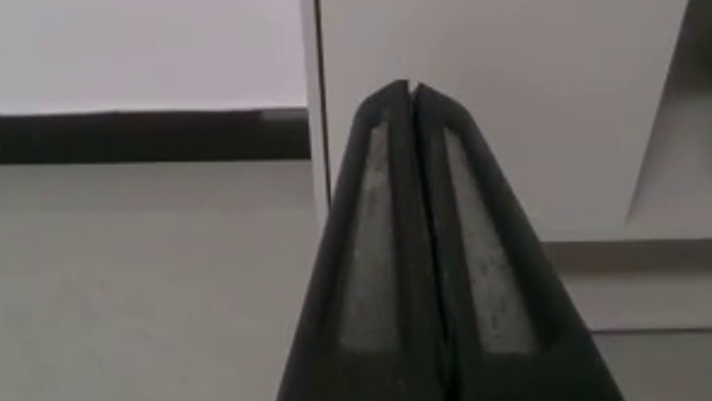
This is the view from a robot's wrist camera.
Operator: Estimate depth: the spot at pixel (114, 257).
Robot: Close to 0.667 meters.
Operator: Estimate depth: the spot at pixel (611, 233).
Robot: Close to 0.540 meters.
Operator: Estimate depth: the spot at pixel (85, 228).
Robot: Close to 0.686 meters.
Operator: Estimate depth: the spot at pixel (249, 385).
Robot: Close to 0.592 meters.
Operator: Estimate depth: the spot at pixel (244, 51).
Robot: Close to 0.670 meters.
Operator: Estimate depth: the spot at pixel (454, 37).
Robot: Close to 0.422 meters.
